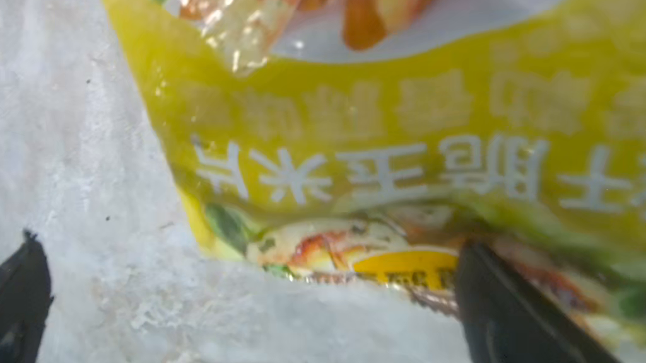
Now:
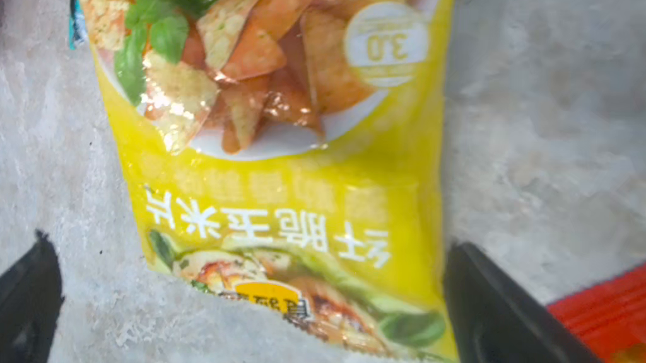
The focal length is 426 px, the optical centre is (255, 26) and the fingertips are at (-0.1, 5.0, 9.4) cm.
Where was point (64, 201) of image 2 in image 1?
[57, 154]
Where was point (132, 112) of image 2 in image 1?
[158, 14]
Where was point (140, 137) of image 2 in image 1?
[176, 58]
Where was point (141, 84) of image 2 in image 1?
out of view
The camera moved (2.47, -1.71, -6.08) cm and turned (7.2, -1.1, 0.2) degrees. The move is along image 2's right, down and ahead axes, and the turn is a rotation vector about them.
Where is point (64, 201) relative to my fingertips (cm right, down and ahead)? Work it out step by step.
Same point in image 1: (57, 154)
Lens distortion: small, but non-square pixels can throw off triangulation
Depth by eye ≈ 23.9 cm
Right of the camera ≈ -10.7 cm
Down from the camera ≈ 9.2 cm
From the fingertips = (right, down, depth) - fingertips = (-10.7, 9.2, 23.9) - (-0.1, 5.0, 9.4) = (-10.6, 4.2, 14.5) cm
Between the fingers? no
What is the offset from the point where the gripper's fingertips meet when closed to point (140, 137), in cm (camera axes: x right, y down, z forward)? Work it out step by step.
Same point in image 1: (176, 58)
Lens distortion: small
Corrected for the turn = (176, 58) rotated by (-7.2, 1.1, -0.2) degrees = (183, 113)
Shift in x = 183 - 140 = 43 px
Pixels from centre = 183 - 255 = -72 px
Depth = (focal length · move right - pixels from centre · move ahead) / shift = (426 · 2.47 - (-72) · (-6.08)) / 43 = (1052.22 - 437.76) / 43 = 614.46 / 43 = 14.3 cm
Right of the camera ≈ -3.8 cm
Down from the camera ≈ 3.5 cm
From the fingertips = (right, down, depth) - fingertips = (-3.8, 3.5, 14.3) - (-0.1, 5.0, 9.4) = (-3.7, -1.5, 4.9) cm
Between the fingers? no
